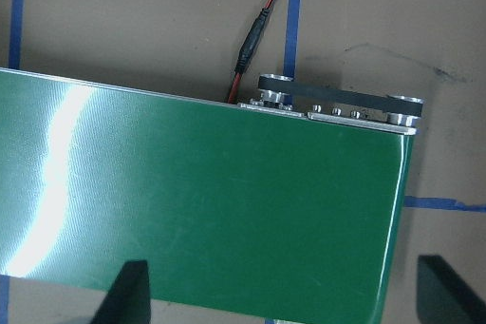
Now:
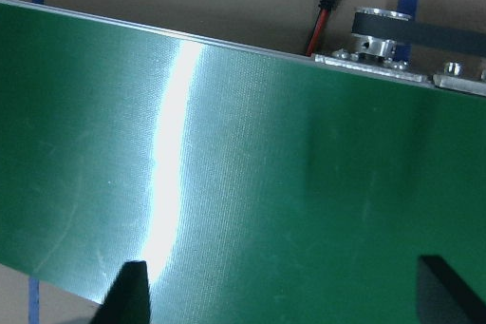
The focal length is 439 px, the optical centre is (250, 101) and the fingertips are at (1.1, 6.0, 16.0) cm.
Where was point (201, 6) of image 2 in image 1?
[152, 69]
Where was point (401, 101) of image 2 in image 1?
[284, 128]
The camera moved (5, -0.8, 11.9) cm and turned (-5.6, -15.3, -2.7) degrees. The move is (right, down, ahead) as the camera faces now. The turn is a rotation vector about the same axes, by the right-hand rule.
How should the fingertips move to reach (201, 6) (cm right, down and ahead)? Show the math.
Match in image 1: (152, 69)
Lens distortion: small
With the camera's turn undone = (152, 69) rotated by (5.6, 15.3, 2.7) degrees = (273, 25)
Shift in x = 273 - 201 = 72 px
Pixels from centre = 273 - 250 = 23 px
Depth = (focal length × move right - pixels from centre × move ahead) / shift = (439 × 5 - 23 × 11.9) / 72 = (2195 - 273.7) / 72 = 1921.3 / 72 = 26.7 cm
Right of the camera = (x - centre x) × depth / focal length = (201 - 250) × 26.7 / 439 = -3.0 cm
Down from the camera = (y - centre y) × depth / focal length = (6 - 101) × 26.7 / 439 = -5.8 cm
From the fingertips = (right, down, depth) - fingertips = (-3.0, -5.8, 26.7) - (1.1, 6.0, 16.0) = (-4.1, -11.8, 10.7) cm
Is that point where the fingertips would close? no
